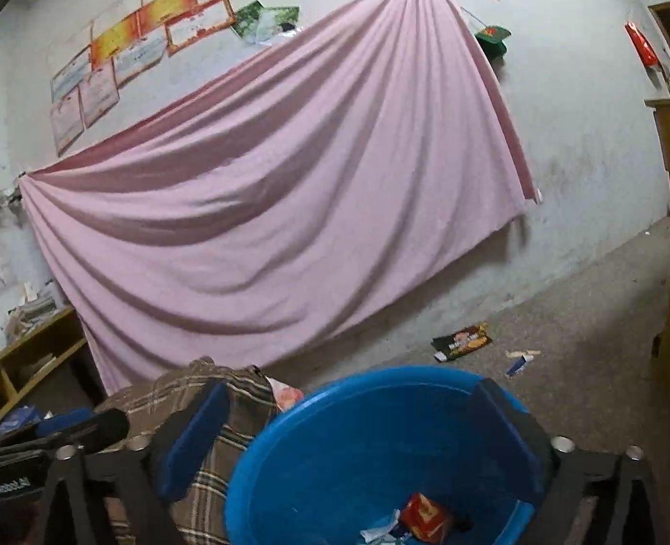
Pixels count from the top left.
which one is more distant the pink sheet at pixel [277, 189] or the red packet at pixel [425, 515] the pink sheet
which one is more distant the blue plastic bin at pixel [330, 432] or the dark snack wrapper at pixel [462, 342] the dark snack wrapper
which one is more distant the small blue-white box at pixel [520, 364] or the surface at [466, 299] the surface at [466, 299]
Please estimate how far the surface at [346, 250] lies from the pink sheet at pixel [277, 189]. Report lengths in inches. 11.3in
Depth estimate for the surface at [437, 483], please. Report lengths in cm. 31.9cm
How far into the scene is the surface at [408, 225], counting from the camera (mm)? 912mm
